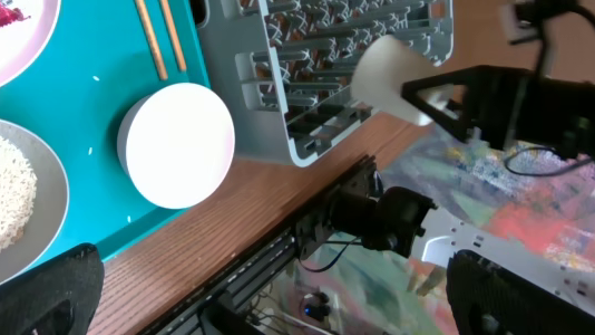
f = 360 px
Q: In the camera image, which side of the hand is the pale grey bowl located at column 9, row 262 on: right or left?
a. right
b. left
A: b
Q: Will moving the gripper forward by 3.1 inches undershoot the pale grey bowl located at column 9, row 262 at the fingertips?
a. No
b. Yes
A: b
